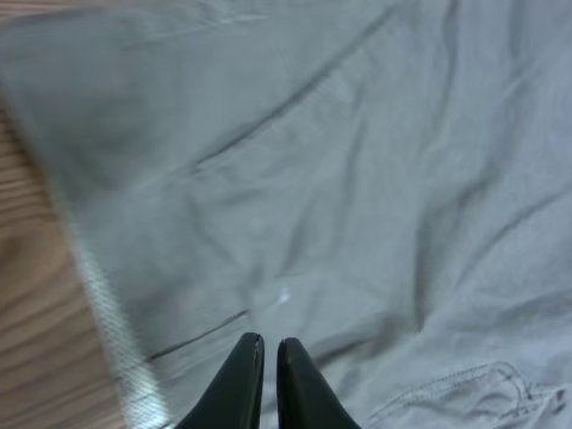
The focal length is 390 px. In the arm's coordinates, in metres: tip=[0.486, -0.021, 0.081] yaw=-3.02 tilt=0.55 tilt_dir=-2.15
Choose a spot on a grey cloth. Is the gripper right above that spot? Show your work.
Grey cloth: at (428, 179)
Spot straight below the gripper: (198, 280)
Error right in the picture ≈ 0.134 m
Error up in the picture ≈ 0.051 m
Picture right, in the arm's axes = (cos(yaw), sin(yaw)) = (cos(-3.02), sin(-3.02)) = (-0.993, -0.121)
Picture up, in the arm's axes = (-sin(yaw), cos(yaw)) = (0.121, -0.993)
Move = error right × picture right + error up × picture up = 0.134 × (-0.993, -0.121) + 0.051 × (0.121, -0.993) = (-0.127, -0.067) m
New position = tip + move = (0.486, -0.021) + (-0.127, -0.067) = (0.359, -0.088) m
Distance to move = √((-0.127)² + (-0.067)²) = 0.144 m
Lined up (within 0.02 m)? 0.144 ≥ 0.02, so no
